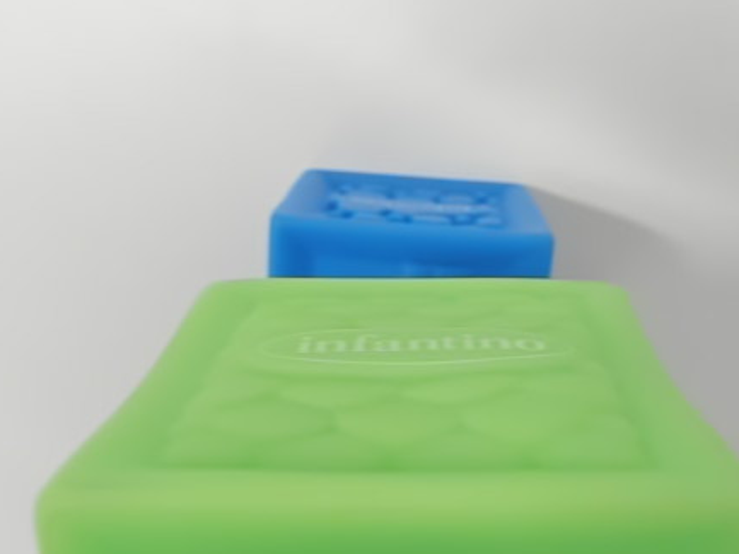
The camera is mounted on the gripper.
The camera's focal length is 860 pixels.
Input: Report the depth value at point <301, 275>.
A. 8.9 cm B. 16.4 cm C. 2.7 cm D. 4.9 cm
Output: B
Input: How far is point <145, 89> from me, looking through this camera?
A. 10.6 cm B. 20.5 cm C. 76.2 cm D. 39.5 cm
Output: B
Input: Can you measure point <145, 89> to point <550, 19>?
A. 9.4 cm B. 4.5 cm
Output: A
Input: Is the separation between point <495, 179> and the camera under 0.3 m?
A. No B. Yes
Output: B
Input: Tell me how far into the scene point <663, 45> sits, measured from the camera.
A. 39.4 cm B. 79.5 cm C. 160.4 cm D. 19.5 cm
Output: D
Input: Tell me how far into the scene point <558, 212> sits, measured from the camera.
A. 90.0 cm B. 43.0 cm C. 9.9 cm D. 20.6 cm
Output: D
